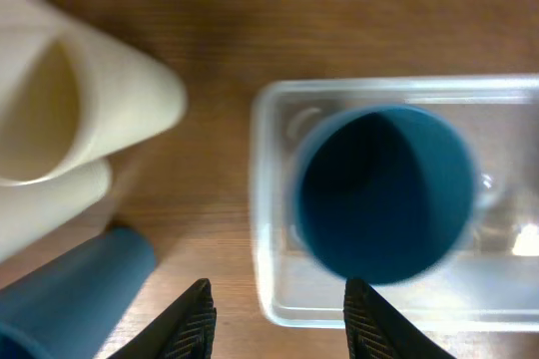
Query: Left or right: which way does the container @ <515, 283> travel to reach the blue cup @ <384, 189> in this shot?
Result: left
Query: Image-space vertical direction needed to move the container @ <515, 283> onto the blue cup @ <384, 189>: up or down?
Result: up
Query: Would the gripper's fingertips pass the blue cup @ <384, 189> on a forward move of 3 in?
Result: no
